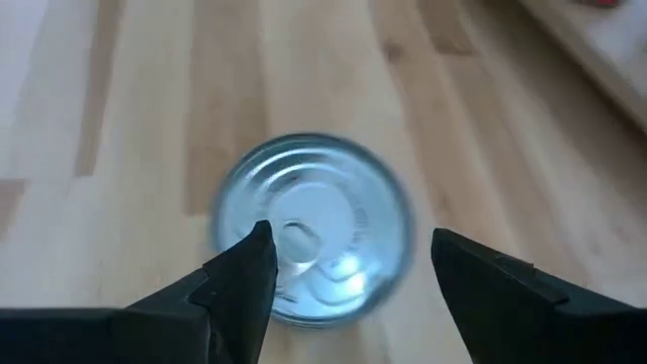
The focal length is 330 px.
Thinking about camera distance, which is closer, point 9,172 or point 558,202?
point 9,172

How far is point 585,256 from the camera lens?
0.18 m

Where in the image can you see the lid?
(315, 224)

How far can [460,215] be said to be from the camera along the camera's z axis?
0.604 ft

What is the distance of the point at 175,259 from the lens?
0.488ft

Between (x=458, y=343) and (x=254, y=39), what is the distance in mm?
216

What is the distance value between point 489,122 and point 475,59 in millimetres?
61

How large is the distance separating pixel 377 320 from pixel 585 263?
128mm

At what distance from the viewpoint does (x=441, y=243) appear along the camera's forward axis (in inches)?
3.92

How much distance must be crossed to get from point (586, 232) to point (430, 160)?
0.10 m

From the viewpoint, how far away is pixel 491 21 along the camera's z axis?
0.902 feet

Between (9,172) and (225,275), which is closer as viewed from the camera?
(225,275)

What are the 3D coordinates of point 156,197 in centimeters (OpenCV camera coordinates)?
(-8.5, 0.6, 16.0)

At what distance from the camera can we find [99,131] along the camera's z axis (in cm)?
17.1

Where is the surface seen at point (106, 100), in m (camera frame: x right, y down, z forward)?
(-0.124, -0.046, 0.180)

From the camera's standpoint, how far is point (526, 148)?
21.5cm

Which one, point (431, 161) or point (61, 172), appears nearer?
point (61, 172)

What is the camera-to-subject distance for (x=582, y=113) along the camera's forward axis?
9.46 inches
